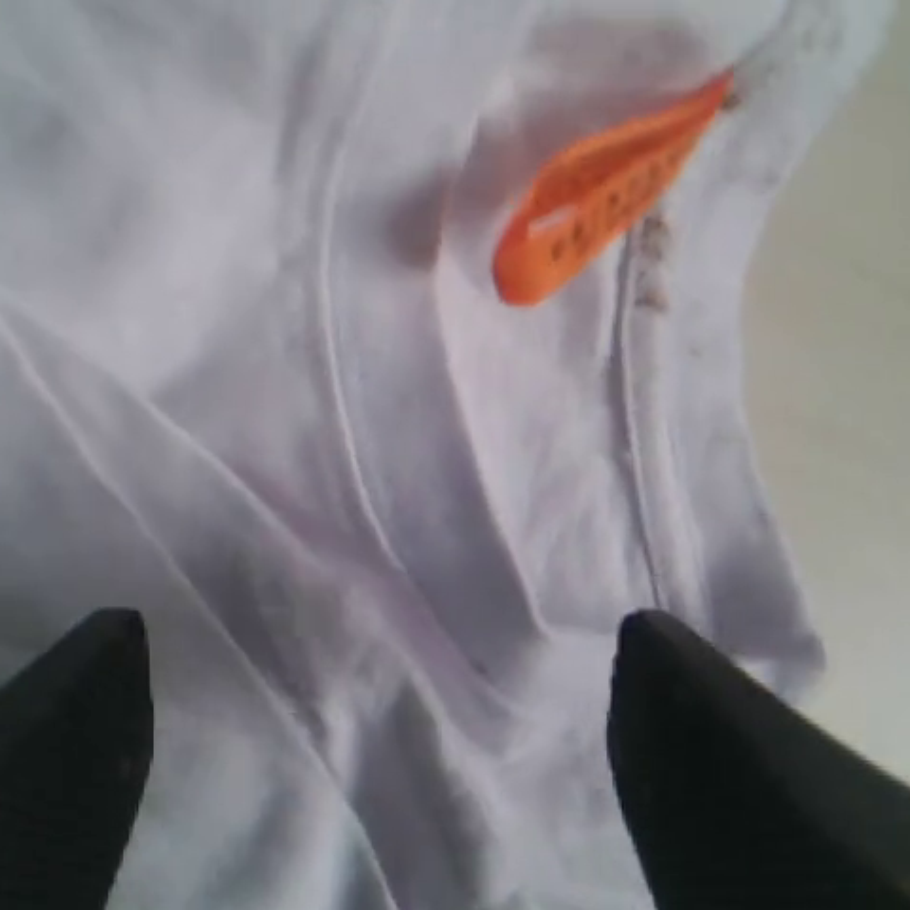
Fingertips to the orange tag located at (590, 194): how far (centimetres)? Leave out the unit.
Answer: 7.5
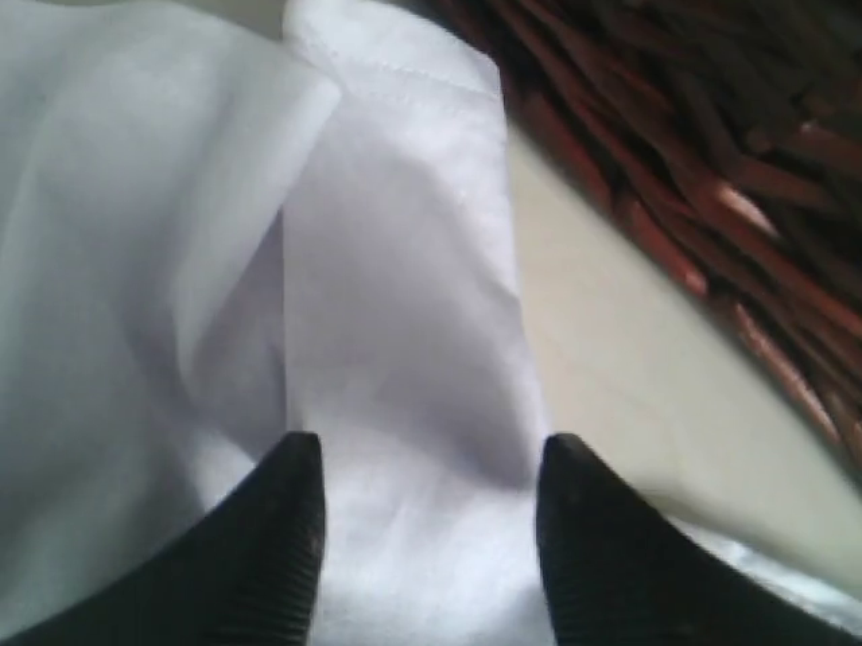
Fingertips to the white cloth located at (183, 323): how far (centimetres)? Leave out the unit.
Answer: 5.7
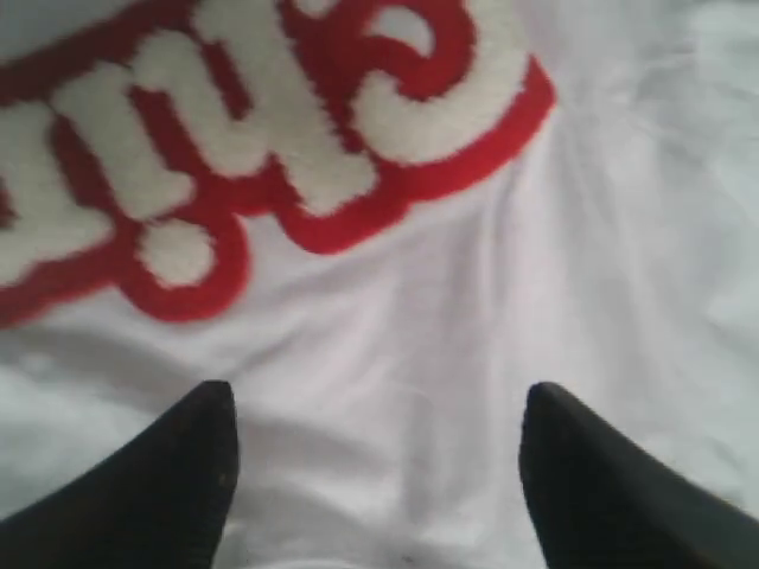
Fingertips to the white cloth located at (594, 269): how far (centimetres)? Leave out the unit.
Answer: 8.2
